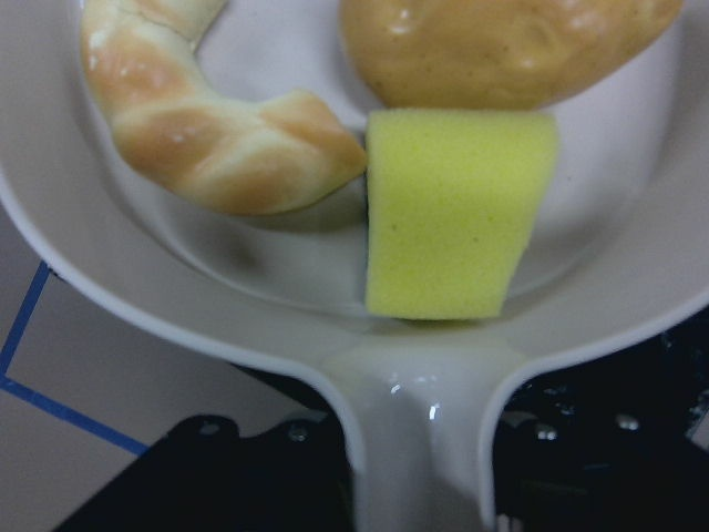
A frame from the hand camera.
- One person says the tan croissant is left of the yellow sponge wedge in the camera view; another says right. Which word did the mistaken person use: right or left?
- Right
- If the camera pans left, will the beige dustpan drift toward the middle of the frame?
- Yes
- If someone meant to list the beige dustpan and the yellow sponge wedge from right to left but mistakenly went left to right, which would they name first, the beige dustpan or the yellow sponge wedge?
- The beige dustpan
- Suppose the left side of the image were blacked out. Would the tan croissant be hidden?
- Yes
